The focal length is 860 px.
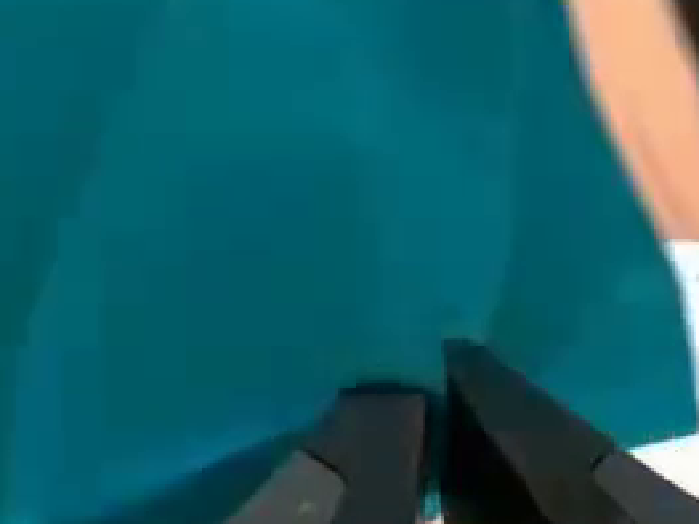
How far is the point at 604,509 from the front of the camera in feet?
0.211

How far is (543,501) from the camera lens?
2.59 inches

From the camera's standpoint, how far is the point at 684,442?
0.165 meters

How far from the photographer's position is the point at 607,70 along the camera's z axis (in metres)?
0.178

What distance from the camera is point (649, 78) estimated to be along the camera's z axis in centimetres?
17.9
